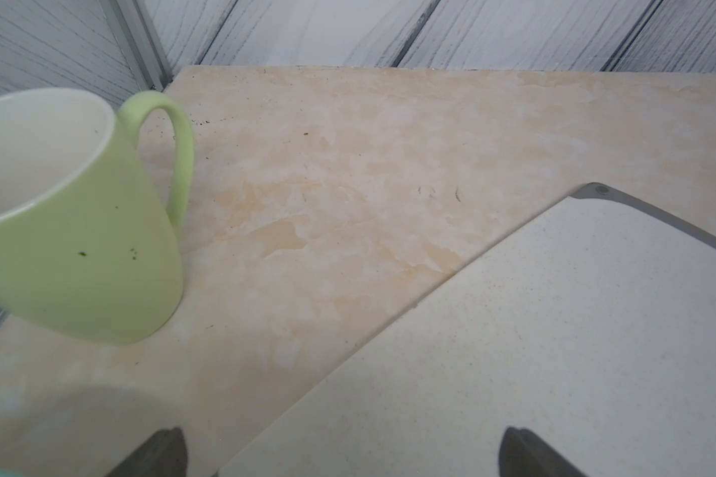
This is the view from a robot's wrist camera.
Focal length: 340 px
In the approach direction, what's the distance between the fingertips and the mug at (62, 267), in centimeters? About 3.8 cm.
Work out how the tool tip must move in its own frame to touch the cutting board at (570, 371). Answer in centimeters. Right by 11.8 cm, down by 4.0 cm and forward by 5.7 cm.
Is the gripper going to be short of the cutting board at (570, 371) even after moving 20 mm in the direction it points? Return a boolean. True
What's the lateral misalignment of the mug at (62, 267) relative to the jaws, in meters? Left by 0.092 m.
